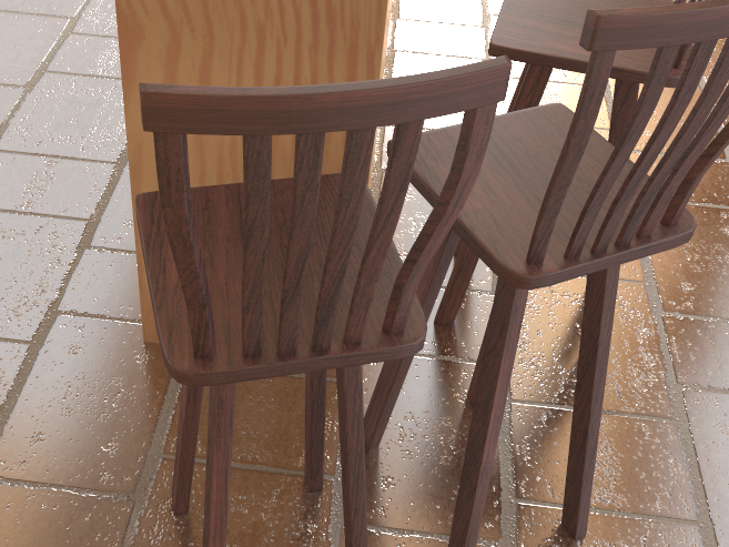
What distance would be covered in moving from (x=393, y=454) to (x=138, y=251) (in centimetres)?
77

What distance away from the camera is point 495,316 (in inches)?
69.0

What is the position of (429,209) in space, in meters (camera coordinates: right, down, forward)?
(0.20, -0.20, 3.07)

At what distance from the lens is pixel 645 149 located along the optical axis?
1417 mm

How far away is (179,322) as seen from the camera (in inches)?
54.9

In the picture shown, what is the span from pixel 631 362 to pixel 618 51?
888mm

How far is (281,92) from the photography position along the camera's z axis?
1.00 metres

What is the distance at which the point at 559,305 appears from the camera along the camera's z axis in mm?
2782

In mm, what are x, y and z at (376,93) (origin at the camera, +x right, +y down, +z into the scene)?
(13, -188, 1026)

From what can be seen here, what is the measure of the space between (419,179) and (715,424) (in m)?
1.22

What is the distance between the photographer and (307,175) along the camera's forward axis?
108 centimetres

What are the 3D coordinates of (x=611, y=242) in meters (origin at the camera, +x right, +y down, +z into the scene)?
(0.40, -0.05, 1.62)

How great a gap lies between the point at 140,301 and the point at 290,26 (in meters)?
0.87

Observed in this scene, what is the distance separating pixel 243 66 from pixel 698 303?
1.55 m

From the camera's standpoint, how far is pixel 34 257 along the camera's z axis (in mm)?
2743

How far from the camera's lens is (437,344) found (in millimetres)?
2623

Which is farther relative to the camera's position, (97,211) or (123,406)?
(97,211)

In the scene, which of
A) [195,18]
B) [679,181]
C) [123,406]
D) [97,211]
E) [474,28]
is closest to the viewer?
[679,181]

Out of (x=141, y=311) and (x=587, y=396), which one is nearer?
(x=587, y=396)

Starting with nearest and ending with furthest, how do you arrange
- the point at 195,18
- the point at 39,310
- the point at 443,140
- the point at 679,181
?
the point at 679,181 → the point at 443,140 → the point at 195,18 → the point at 39,310

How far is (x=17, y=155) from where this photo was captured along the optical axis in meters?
3.10

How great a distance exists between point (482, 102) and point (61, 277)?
1875 millimetres

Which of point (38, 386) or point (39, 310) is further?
point (39, 310)
